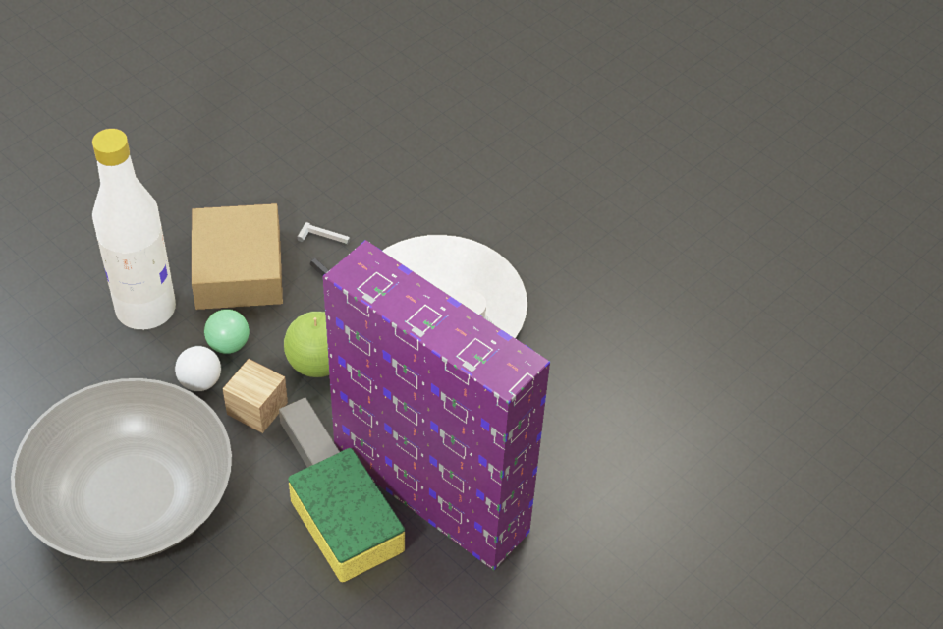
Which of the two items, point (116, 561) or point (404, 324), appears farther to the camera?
point (116, 561)

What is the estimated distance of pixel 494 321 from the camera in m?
1.501

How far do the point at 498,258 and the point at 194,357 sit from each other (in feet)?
1.082

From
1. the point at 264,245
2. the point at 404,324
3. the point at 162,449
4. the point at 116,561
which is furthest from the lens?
the point at 264,245

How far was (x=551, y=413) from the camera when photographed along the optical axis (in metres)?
1.443

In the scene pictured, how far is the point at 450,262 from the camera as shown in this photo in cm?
154.8

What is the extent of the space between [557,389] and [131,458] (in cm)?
40.8

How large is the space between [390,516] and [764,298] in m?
0.474

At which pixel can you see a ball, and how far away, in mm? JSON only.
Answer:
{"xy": [226, 331], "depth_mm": 1445}

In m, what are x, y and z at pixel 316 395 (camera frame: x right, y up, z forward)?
(-0.149, -0.078, 1.447)

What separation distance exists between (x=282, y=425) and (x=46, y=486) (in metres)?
0.220

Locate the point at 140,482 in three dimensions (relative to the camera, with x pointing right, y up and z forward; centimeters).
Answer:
(-30.2, -15.3, 137.5)

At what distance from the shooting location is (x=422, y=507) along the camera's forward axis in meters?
1.351

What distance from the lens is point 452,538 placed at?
1.349m

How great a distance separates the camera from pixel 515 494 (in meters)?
1.267

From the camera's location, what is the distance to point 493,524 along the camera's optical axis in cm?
127.7

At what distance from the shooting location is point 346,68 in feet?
5.709

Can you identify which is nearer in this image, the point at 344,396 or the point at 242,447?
the point at 344,396
